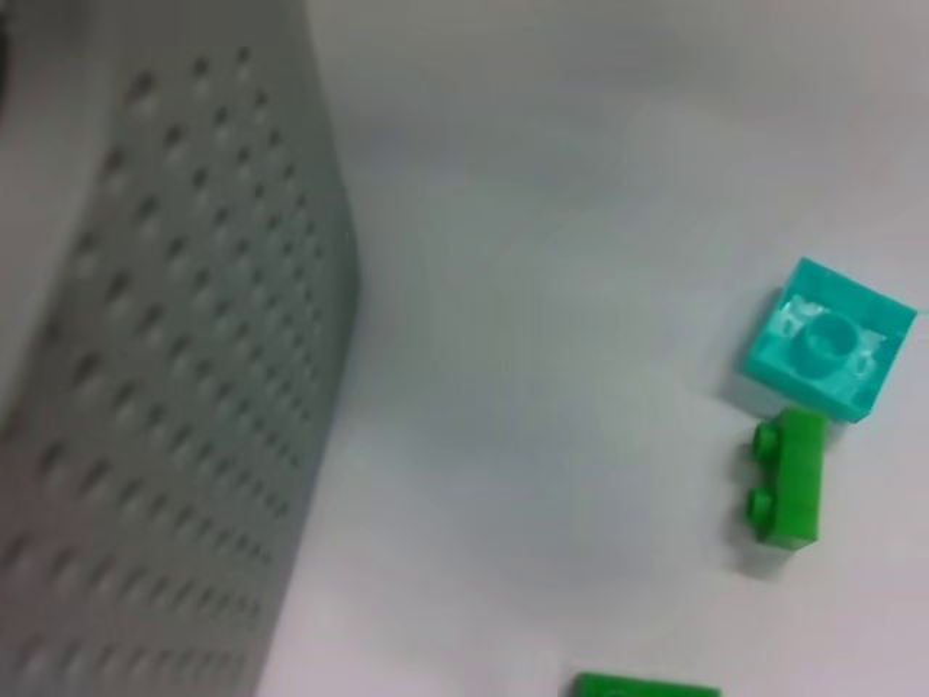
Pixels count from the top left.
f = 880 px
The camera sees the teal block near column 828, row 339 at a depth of 22.6 cm.
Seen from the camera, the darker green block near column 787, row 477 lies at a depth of 20.9 cm.
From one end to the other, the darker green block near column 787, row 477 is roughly 3.4 cm.
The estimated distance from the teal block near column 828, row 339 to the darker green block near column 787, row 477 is 4.1 cm.
